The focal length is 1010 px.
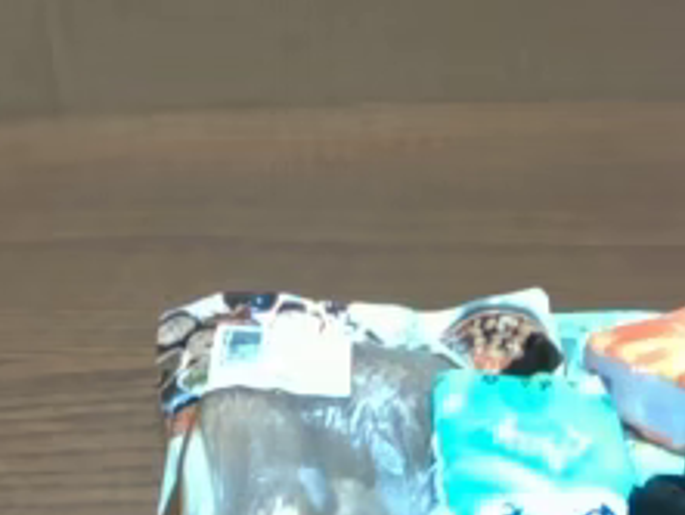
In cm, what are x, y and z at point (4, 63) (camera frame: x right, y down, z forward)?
(-21.6, -12.4, 61.2)

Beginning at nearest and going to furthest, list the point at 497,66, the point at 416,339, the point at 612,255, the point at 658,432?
the point at 658,432 < the point at 416,339 < the point at 612,255 < the point at 497,66

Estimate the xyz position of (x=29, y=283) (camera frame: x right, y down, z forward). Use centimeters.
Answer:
(-14.7, 1.3, 45.8)

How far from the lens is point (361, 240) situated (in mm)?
491

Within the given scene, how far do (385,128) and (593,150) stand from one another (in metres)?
0.11

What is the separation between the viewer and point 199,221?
50.7 centimetres

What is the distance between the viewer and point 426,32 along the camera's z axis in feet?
2.00

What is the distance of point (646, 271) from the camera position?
468 mm

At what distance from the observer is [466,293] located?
0.45 metres

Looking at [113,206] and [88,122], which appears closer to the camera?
[113,206]

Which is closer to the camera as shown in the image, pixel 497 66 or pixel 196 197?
pixel 196 197

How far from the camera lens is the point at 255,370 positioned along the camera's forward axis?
0.35 metres

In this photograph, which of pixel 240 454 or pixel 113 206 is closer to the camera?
pixel 240 454

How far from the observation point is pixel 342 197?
52.8 centimetres

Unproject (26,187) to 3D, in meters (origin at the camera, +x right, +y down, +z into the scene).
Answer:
(-0.175, -0.038, 0.538)

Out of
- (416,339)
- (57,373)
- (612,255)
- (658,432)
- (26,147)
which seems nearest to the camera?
(658,432)

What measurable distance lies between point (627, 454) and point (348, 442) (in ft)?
0.26

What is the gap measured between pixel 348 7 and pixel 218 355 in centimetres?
30.6

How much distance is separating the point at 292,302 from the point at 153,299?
8.8 centimetres

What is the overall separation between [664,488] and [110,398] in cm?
31.5

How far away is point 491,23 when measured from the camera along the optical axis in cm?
60.8

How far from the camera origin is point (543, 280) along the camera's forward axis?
1.511ft
